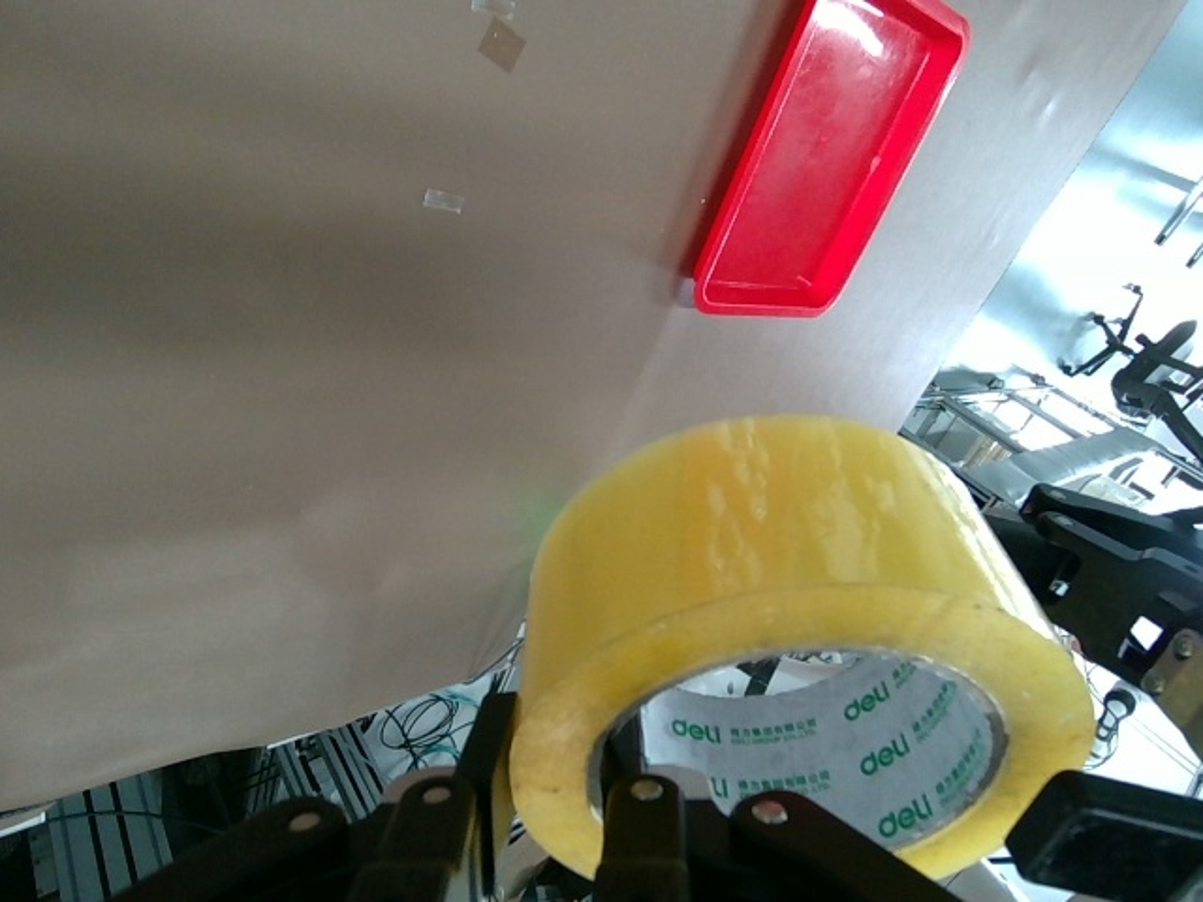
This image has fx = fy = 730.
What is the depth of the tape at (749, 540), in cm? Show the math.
True size: about 9.0 cm
Opposite edges: (527, 646), (1061, 646)
Size in pixels = 1061 - 527 = 534 px
Depth = focal length * true size / size in pixels = 730 * 9.0 / 534 = 12.3 cm
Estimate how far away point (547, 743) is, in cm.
12.9
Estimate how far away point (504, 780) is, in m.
0.138
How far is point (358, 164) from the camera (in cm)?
48.0
